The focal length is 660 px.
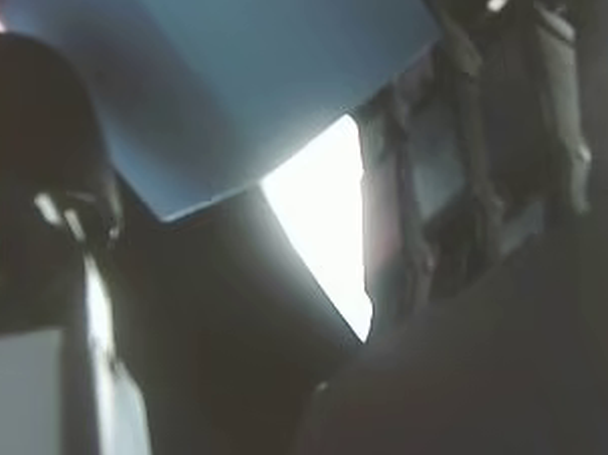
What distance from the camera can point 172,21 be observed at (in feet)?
0.320

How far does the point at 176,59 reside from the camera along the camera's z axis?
0.099m

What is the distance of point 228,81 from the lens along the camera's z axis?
100 millimetres

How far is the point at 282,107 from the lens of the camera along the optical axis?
103 mm

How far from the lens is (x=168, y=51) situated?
0.326ft

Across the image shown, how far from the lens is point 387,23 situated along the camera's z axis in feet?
0.370

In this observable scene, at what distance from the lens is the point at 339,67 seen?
10.7 cm

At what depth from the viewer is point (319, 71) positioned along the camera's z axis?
106 millimetres
